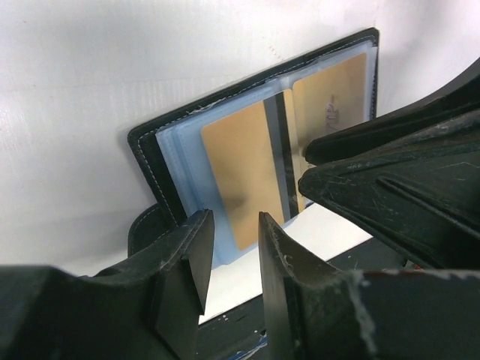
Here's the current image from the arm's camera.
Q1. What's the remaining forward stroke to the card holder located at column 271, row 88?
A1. About 49 mm

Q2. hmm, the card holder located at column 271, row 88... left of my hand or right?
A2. Right

